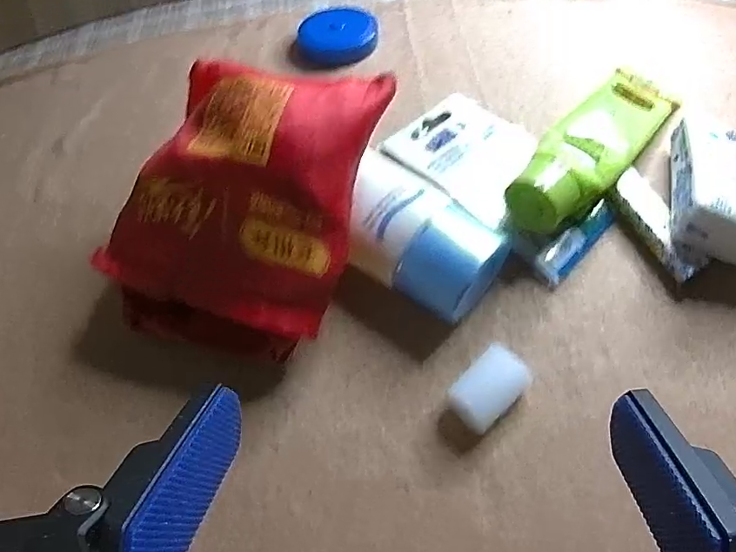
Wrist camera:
Input: Which of the two, the red bag at <231, 223> or the small white cap at <492, 384>, is wider in reality?
Output: red bag
Input: If the red bag at <231, 223> were picked up and set down at the green tube, which way would it have moved across the image: left or right?
Output: right
Input: in this photo, which way does the small white cap at <492, 384> have to slide to end up at the red bag at <231, 223>: right or left?
Output: left
Input: As seen in the frame, should the small white cap at <492, 384> be carried up or down to reach the red bag at <231, 223>?
Output: up
Input: Answer up or down. In the frame, which way is the green tube from the small white cap at <492, 384>?
Output: up
